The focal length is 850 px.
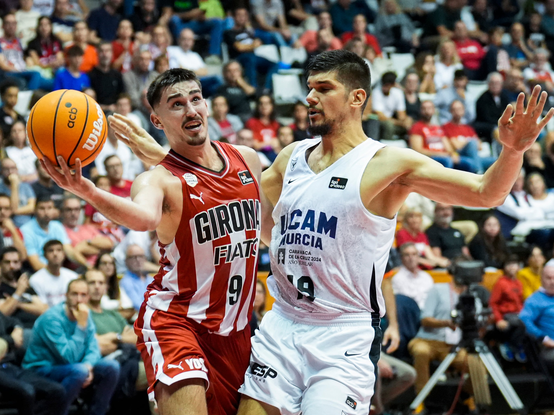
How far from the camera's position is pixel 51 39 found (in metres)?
12.3

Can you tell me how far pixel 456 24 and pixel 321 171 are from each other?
12.4 m

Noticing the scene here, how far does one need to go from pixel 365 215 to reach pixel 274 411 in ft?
3.43

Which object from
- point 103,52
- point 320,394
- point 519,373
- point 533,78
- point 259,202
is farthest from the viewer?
point 533,78

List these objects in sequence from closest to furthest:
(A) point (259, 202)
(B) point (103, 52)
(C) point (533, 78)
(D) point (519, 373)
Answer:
(A) point (259, 202) → (D) point (519, 373) → (B) point (103, 52) → (C) point (533, 78)

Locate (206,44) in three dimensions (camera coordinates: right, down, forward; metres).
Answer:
(-1.19, -2.74, 14.37)

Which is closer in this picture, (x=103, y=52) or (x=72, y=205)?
(x=72, y=205)

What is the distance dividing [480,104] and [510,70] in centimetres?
135

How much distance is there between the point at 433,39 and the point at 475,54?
2.70 feet

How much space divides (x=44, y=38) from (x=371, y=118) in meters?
4.96

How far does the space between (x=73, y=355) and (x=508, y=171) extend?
535 centimetres

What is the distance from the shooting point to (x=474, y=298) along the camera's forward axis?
30.3 ft

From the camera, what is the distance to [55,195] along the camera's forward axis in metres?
10.4

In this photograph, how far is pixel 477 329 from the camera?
928cm

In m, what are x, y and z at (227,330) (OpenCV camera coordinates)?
(-0.26, 0.65, 4.48)

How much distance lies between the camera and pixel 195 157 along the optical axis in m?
4.67

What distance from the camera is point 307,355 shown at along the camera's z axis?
161 inches

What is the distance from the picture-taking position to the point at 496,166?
3.85 m

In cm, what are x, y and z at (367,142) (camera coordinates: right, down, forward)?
(46, -33, 437)

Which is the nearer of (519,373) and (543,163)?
(519,373)

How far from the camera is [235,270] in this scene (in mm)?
4532

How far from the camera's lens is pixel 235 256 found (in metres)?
4.51

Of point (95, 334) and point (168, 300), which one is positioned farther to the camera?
point (95, 334)
